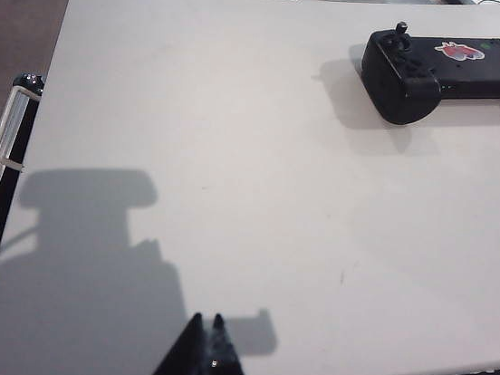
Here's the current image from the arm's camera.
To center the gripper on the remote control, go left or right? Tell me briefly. My answer: right.
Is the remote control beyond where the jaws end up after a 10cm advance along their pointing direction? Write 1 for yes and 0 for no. 1
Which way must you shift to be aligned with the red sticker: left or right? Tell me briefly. My answer: right.
